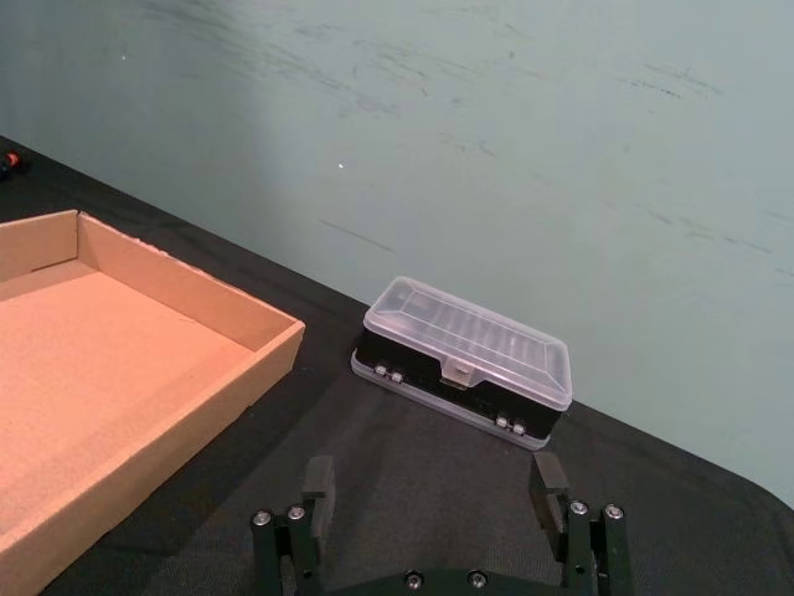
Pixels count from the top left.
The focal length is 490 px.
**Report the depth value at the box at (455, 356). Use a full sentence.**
Measured from the camera, the box at (455, 356) is 0.339 meters away.

